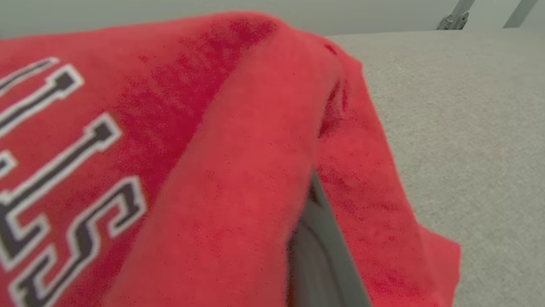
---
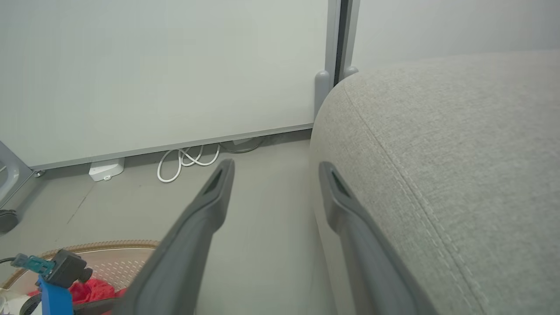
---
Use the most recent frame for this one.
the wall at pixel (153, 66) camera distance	0.50 meters
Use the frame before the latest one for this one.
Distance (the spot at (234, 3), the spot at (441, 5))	0.62 meters
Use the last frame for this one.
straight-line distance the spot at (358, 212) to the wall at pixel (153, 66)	0.58 meters
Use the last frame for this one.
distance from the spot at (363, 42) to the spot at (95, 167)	0.88 meters
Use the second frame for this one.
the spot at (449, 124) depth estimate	0.18 meters
